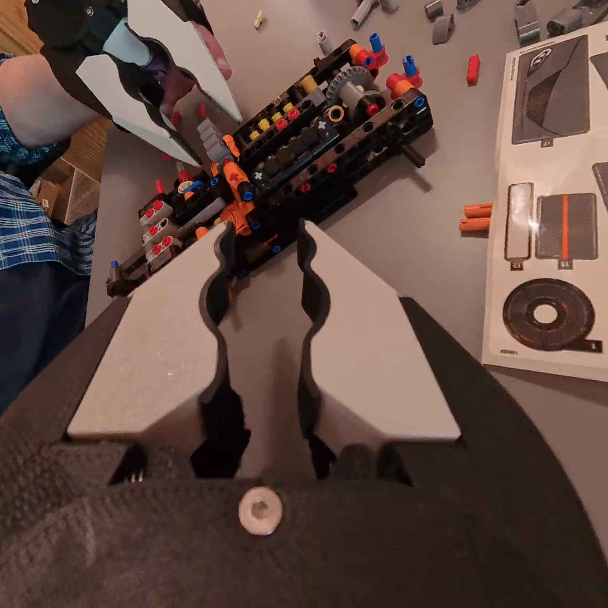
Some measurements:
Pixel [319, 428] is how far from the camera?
about 7.9 centimeters
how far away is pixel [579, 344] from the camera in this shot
about 12.2 centimeters
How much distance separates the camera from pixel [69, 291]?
about 29.9 centimeters
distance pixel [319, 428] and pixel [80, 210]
about 266.1 centimeters
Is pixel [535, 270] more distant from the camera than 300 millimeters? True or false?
false
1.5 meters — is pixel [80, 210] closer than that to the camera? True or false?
false
